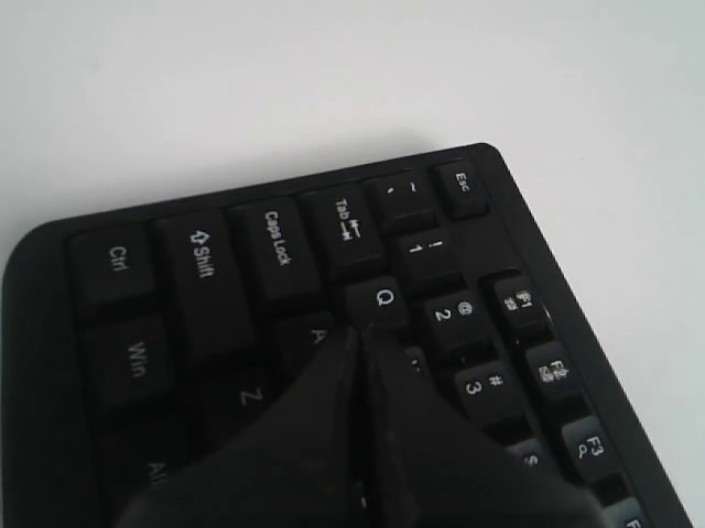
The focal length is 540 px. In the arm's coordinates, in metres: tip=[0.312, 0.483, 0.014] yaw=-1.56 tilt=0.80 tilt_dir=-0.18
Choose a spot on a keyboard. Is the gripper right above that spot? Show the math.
Keyboard: at (160, 321)
Where the gripper would land: (335, 409)
Error right in the image ≈ -0.045 m
Error up in the image ≈ 0.015 m
Image right, in the arm's axes = (cos(yaw), sin(yaw)) = (cos(-1.56), sin(-1.56)) = (0.011, -1.000)
Image up, in the arm's axes = (-sin(yaw), cos(yaw)) = (1.000, 0.011)
Move = error right * image right + error up * image up = -0.045 * (0.011, -1.000) + 0.015 * (1.000, 0.011) = (0.015, 0.045) m
Goal = tip + move = (0.312, 0.483) + (0.015, 0.045) = (0.327, 0.528) m
Distance to move = sqrt(0.015^2 + 0.045^2) = 0.047 m
Lined up (within 0.02 m)? 0.047 >= 0.02, so no
